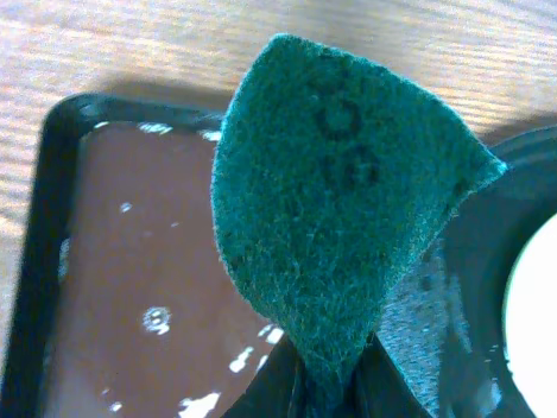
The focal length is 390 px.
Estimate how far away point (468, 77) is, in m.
0.294
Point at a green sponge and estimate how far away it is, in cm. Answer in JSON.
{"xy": [353, 162], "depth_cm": 7.5}
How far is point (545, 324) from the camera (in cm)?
27.7
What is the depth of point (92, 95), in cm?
21.9
